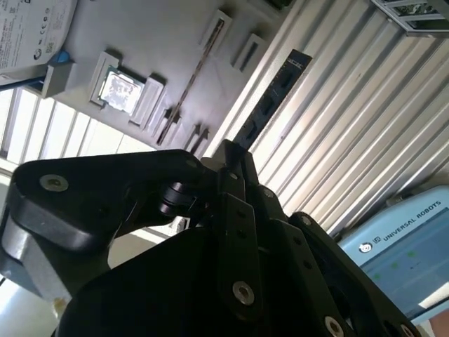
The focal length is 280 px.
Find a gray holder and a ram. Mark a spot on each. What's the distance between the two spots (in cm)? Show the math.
Gray holder: pixel (152, 95), depth ≈ 28.1 cm
Ram: pixel (277, 87), depth ≈ 13.6 cm
Difference in the image plane ≈ 10.4 cm
Depth difference = 28.1 - 13.6 = 14.5 cm
Total distance = √(difference in the image plane² + depth difference²) = √(10.4² + 14.5²) = 17.8 cm
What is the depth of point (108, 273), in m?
0.062
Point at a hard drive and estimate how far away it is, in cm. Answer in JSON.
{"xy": [28, 29], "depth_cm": 20.2}
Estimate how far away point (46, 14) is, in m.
0.213
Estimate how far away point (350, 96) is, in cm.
30.4
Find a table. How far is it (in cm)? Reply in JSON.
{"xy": [365, 105], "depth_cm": 30.9}
